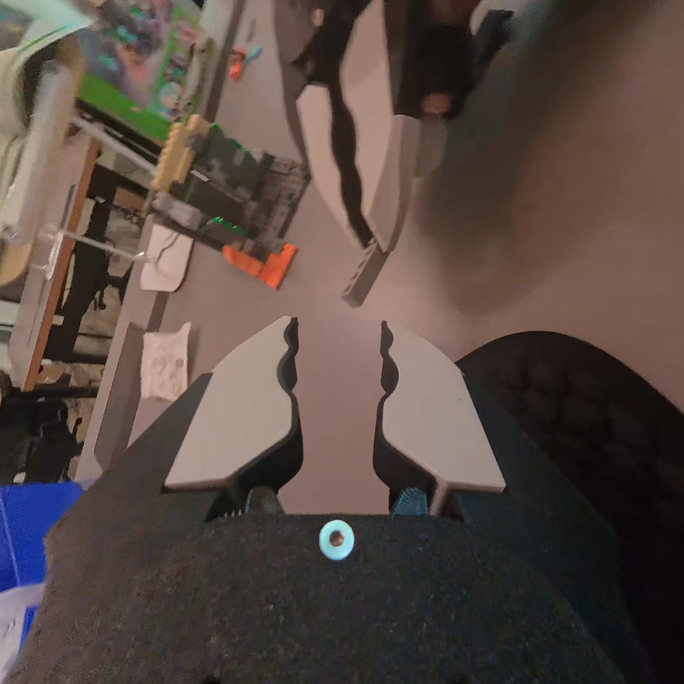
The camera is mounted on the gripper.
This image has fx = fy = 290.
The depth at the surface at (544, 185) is 17.2 cm.
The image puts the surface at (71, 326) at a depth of 139.1 cm.
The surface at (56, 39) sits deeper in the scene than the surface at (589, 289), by 15.5 cm.
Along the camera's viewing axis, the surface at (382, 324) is 13.2 cm out.
